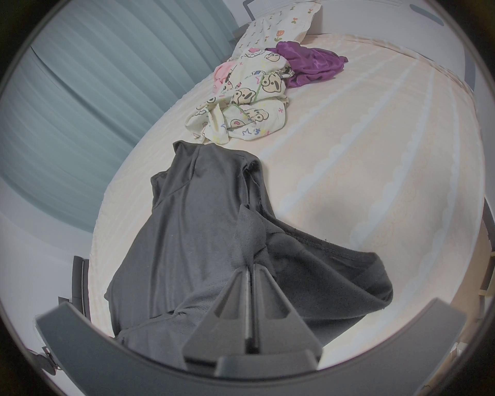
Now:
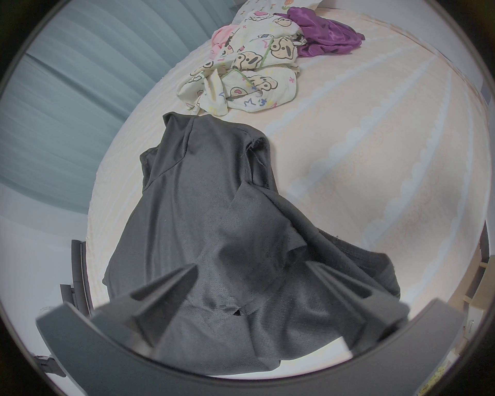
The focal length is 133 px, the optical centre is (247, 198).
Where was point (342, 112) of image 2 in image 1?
[325, 132]
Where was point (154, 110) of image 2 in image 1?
[163, 138]
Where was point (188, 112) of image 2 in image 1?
[195, 140]
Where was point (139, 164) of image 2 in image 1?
[149, 186]
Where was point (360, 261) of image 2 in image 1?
[350, 261]
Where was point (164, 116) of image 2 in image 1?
[174, 144]
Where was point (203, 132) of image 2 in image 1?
[207, 158]
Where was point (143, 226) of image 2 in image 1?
[151, 241]
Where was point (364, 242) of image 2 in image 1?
[352, 243]
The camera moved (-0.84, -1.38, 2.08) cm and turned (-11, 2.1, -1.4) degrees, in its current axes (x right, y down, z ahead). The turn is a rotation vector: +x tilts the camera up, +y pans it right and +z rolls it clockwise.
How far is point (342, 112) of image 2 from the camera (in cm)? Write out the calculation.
In image 1: (325, 132)
Lens distortion: too large to triangulate
Estimated depth ~ 12.1 cm
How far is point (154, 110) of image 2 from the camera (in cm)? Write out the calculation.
In image 1: (163, 138)
Lens distortion: too large to triangulate
Estimated depth ~ 38.5 cm
